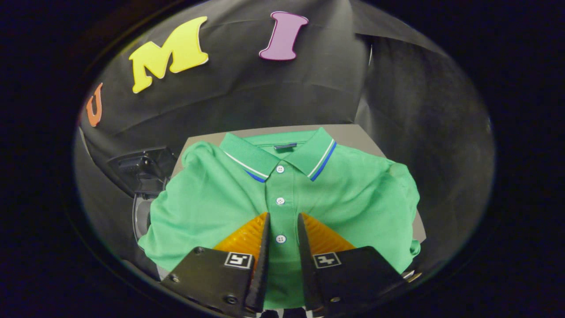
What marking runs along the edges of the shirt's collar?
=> White and blue stripes.
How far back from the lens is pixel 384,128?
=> 45.8 cm
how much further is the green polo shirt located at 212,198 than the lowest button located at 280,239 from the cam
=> 2.5 cm
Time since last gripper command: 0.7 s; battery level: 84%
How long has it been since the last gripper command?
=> It has been 0.7 s since the last gripper command.
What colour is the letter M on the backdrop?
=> The letter M is yellow.
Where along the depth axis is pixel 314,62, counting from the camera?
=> 42.0 cm
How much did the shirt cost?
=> I can't tell the shirt's price from the photo.
